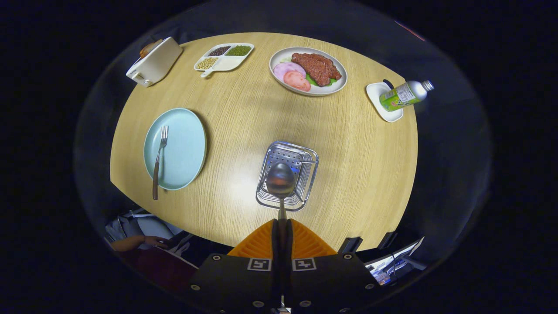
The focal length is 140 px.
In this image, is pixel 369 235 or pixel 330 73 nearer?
pixel 330 73

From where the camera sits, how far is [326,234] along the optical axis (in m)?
0.295

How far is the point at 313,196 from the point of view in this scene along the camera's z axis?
294 mm

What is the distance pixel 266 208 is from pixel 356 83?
438 mm

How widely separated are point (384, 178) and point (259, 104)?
1.235 ft

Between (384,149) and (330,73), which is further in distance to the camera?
(384,149)

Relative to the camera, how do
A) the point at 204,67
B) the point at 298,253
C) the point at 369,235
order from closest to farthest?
1. the point at 298,253
2. the point at 204,67
3. the point at 369,235

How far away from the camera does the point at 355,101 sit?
0.988ft

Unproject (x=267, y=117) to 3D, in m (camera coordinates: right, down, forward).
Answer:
(-0.033, -0.110, 0.291)

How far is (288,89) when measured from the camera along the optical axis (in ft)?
0.958

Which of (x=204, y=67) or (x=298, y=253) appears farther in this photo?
(x=204, y=67)

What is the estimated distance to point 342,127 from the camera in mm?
300

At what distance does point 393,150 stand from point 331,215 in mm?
267

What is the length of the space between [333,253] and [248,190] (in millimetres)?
239

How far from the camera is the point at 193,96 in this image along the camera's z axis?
10.81 inches

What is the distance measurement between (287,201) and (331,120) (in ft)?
0.740

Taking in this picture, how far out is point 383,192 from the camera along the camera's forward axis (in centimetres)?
30.5

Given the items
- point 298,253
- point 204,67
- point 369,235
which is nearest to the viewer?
point 298,253

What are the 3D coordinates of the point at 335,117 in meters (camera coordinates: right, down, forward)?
(0.122, -0.121, 0.299)

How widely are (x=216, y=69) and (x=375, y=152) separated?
479 millimetres

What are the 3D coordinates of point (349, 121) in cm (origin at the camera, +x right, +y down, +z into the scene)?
(16.0, -11.3, 30.1)

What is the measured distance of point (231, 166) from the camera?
0.936ft

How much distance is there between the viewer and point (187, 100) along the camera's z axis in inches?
10.75
